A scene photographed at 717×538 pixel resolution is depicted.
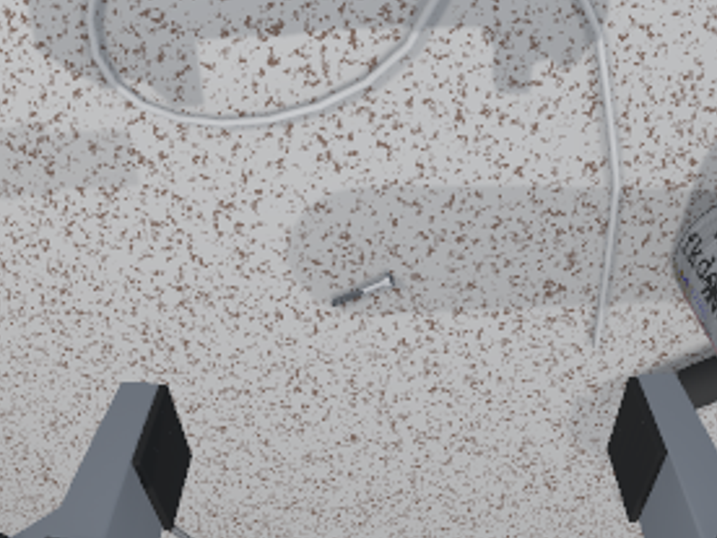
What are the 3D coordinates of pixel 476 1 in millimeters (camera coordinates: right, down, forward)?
(36, -83, 182)

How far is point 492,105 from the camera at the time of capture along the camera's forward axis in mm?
202

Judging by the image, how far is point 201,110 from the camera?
206 millimetres

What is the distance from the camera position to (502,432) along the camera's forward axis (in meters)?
0.296

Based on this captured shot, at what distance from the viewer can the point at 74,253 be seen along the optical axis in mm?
240

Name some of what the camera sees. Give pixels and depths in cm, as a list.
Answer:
- bolt [359,292]: 24.3 cm

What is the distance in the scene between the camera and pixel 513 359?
26.8 cm

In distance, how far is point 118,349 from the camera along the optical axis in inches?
10.61

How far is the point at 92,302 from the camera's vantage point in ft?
0.835

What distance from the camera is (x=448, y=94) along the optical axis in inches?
7.91
